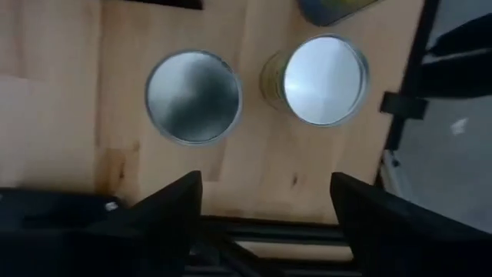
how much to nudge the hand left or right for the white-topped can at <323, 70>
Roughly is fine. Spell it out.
Five centimetres to the right
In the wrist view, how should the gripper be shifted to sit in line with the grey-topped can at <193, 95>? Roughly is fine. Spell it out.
Five centimetres to the left / three centimetres up
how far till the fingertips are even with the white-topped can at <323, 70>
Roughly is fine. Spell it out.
Ten centimetres
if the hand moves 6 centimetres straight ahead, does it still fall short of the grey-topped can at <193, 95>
Yes
